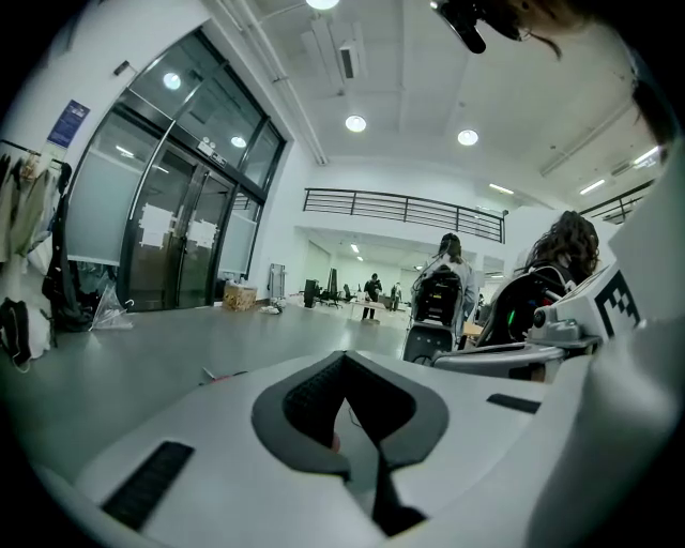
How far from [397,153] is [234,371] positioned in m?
6.102

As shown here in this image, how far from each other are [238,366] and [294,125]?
205.02 inches

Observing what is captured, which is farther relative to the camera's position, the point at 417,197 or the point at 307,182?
the point at 307,182

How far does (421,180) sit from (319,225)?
11.093 ft

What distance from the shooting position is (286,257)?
180.40 inches

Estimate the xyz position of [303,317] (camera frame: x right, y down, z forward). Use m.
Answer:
(-0.904, 1.032, 3.616)

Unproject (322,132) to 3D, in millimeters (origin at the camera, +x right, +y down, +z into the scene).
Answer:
(-629, -4495, 4171)

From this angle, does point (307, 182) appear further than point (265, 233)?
Yes

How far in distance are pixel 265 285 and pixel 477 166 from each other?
24.053 feet

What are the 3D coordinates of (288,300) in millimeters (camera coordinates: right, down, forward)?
(-1727, 875, 4984)

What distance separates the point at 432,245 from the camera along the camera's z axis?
13.156 ft

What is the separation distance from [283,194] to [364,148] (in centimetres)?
294.0

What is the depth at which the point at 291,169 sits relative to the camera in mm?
3846

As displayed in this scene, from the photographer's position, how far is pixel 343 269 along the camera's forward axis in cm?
889.5

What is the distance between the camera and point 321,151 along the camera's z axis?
4.190 metres

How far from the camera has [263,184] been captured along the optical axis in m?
3.566

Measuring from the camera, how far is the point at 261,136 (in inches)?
116.12

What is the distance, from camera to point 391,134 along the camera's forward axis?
403.7 centimetres

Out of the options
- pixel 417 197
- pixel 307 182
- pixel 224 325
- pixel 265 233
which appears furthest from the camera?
pixel 307 182

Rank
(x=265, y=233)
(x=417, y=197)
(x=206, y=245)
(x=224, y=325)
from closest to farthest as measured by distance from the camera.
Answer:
(x=224, y=325), (x=206, y=245), (x=265, y=233), (x=417, y=197)

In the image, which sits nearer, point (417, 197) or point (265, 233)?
point (265, 233)

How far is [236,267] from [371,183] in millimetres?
4328

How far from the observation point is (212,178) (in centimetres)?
213.0
